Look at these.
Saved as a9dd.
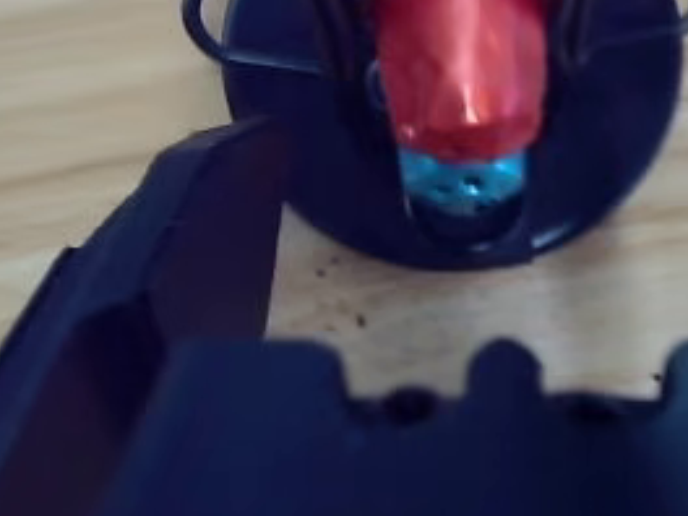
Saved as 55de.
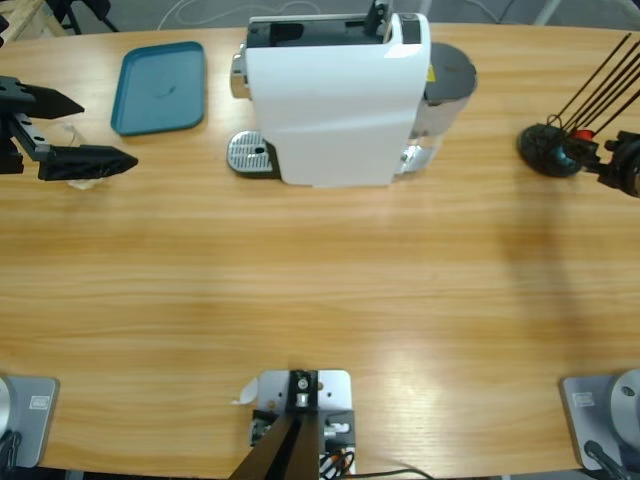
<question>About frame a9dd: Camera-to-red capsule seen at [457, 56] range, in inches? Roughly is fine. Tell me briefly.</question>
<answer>About 5 in from the camera.</answer>
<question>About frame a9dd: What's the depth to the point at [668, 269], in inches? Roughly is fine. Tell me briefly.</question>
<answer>Somewhere near 7 in.</answer>
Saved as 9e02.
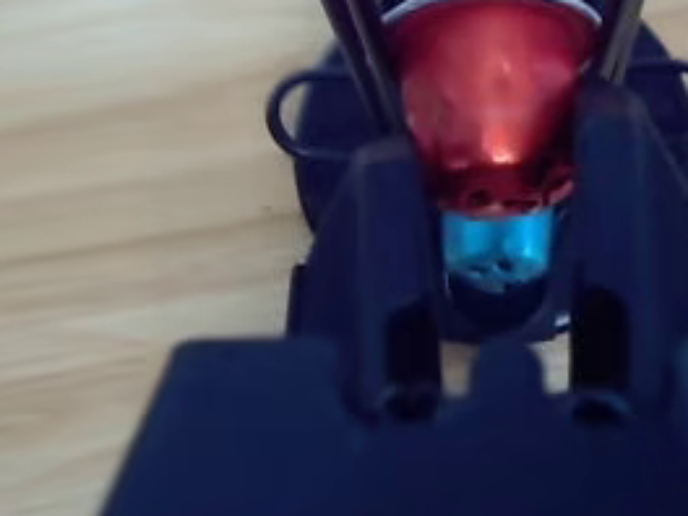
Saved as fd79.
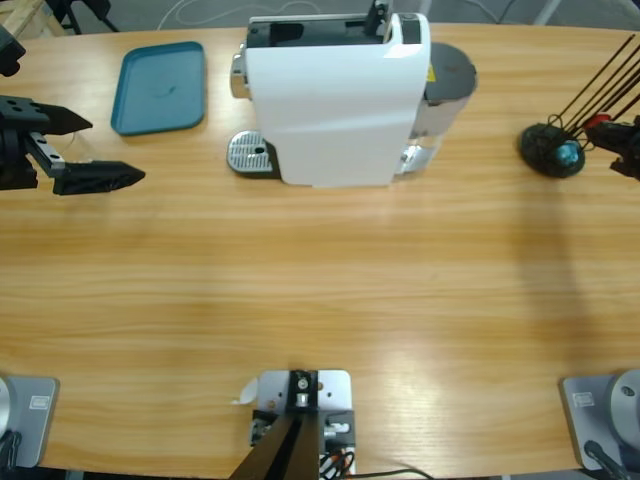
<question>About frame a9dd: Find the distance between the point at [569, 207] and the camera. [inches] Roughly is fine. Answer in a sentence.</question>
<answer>Its depth is about 7 in.</answer>
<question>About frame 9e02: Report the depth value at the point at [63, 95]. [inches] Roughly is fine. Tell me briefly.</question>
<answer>About 10 in.</answer>
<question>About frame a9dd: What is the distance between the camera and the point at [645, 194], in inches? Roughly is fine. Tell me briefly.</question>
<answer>Roughly 7 in.</answer>
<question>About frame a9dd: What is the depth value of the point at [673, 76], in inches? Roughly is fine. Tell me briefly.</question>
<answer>7 in or so.</answer>
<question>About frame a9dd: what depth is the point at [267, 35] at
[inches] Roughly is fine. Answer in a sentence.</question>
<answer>It's about 7 in away.</answer>
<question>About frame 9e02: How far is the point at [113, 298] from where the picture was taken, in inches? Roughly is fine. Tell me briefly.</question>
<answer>Roughly 9 in.</answer>
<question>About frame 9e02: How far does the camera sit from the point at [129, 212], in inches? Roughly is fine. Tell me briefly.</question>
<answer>Close to 9 in.</answer>
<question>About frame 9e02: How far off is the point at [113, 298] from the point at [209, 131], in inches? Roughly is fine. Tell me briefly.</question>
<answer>About 2 in.</answer>
